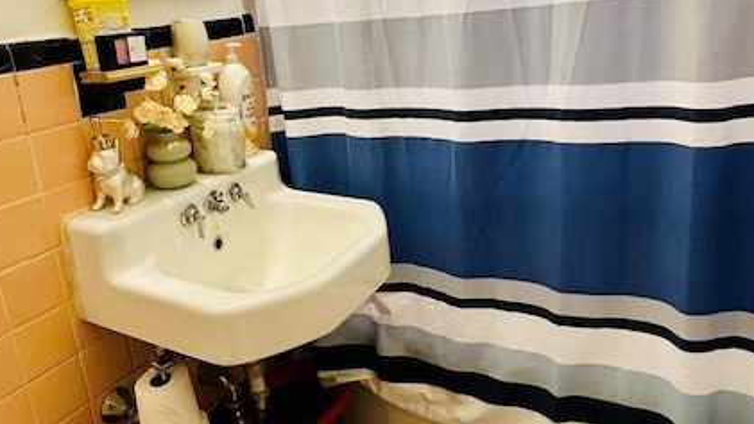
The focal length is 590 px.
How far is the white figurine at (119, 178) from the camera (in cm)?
108.1
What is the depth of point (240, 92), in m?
1.30
